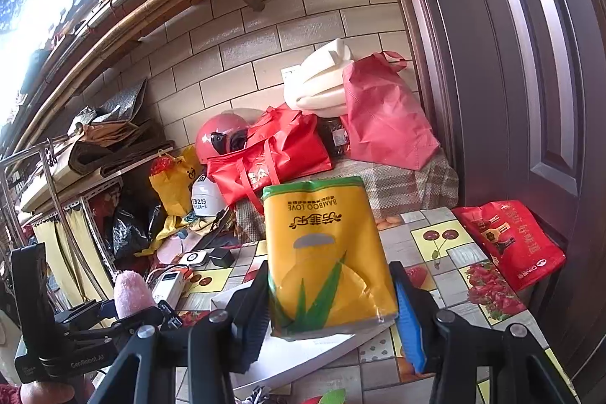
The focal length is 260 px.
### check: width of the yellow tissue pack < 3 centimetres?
No

